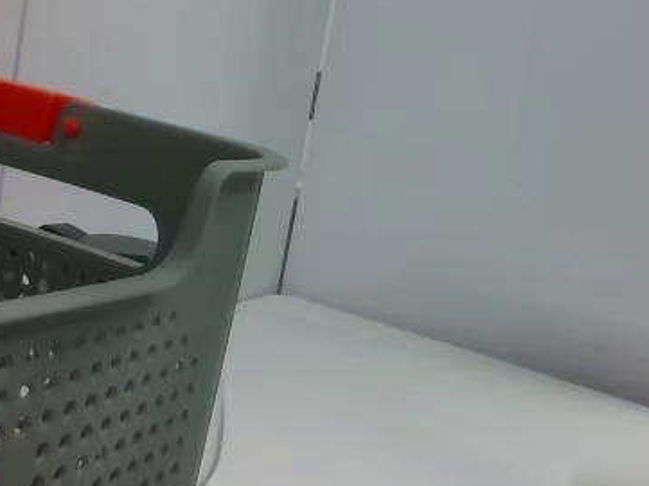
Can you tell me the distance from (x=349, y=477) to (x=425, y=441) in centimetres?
9.3

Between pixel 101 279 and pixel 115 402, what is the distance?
0.127 metres

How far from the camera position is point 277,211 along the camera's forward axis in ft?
3.214

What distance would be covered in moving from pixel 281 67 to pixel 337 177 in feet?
0.404

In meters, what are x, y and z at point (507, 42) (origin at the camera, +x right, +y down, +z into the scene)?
(0.152, -0.167, 0.907)

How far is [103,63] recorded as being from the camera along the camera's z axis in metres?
0.700

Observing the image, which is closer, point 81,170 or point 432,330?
point 81,170

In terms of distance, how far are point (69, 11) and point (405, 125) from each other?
14.62 inches

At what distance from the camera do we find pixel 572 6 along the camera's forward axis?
0.885 meters

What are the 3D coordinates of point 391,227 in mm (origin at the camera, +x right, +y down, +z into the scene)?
(59, -14, 967)

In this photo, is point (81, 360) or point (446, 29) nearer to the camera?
point (81, 360)

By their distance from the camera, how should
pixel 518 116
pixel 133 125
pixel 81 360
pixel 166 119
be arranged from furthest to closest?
pixel 518 116 > pixel 166 119 > pixel 133 125 > pixel 81 360

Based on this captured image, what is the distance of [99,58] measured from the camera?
0.695 m

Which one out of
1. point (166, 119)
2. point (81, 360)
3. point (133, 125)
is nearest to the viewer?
point (81, 360)

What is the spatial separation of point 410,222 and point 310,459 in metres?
0.356

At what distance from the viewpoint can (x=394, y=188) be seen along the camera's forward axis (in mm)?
961

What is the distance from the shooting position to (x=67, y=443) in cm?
33.2

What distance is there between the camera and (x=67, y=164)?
0.482 m

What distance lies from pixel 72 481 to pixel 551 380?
2.045 feet

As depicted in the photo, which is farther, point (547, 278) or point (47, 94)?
point (547, 278)

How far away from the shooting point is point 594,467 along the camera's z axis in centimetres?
72.4

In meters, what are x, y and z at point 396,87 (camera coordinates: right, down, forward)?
(0.063, -0.136, 0.948)

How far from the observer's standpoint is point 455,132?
0.933 meters
